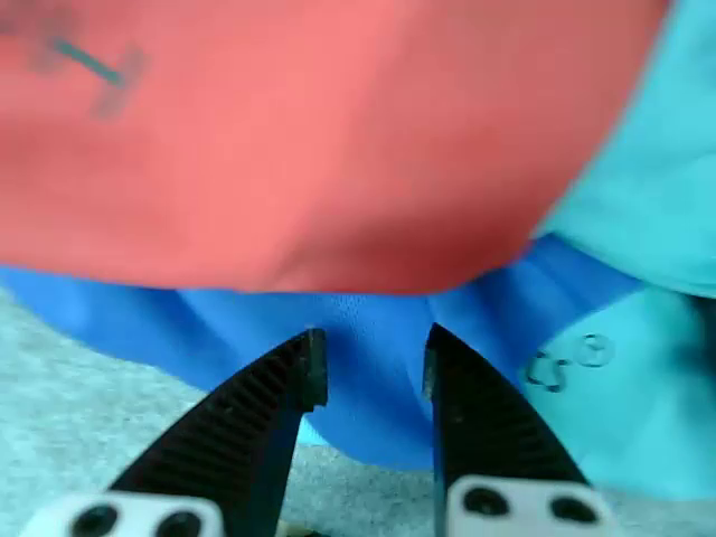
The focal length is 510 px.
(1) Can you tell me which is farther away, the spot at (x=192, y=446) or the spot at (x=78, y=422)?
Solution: the spot at (x=78, y=422)
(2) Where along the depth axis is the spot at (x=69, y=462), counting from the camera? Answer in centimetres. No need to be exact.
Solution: 22 centimeters
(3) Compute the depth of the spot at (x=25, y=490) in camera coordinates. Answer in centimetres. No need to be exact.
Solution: 23 centimeters
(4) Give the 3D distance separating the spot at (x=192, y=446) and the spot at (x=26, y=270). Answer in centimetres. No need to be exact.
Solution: 12 centimeters
